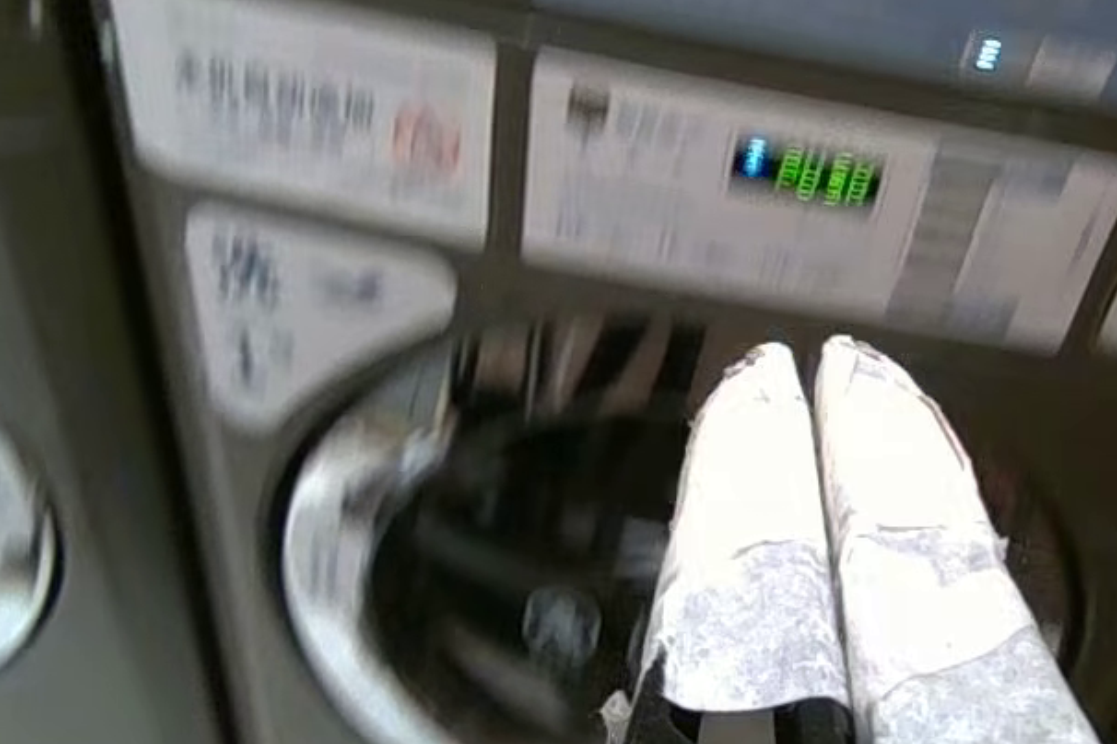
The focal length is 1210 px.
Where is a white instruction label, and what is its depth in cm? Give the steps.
Position in the image: (308, 102)
Opposite edges: (120, 56), (490, 145)
Apparent span = √((490 − 120)² + (145 − 56)²) = 381 px
Physical span ≈ 18.4 cm
Depth = focal length × physical span / apparent span = 1210 × 18.4 / 381 = 58.4 cm
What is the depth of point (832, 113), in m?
0.540
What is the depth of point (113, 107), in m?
0.615
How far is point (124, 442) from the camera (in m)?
0.807
